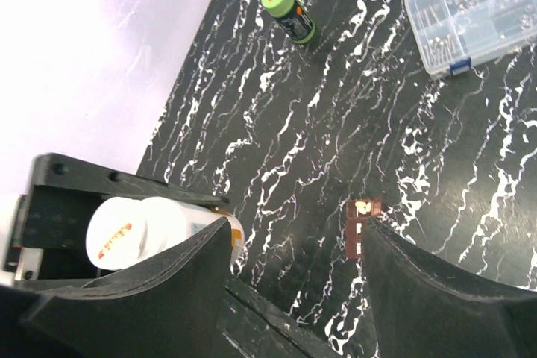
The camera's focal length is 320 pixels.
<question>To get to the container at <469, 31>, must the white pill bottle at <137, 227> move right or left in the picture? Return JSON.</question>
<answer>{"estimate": "right"}</answer>
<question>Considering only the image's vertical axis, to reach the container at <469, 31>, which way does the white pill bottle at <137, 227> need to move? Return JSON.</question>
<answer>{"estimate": "up"}</answer>
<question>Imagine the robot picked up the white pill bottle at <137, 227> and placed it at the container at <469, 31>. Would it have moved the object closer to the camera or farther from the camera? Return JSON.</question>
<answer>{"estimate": "farther"}</answer>
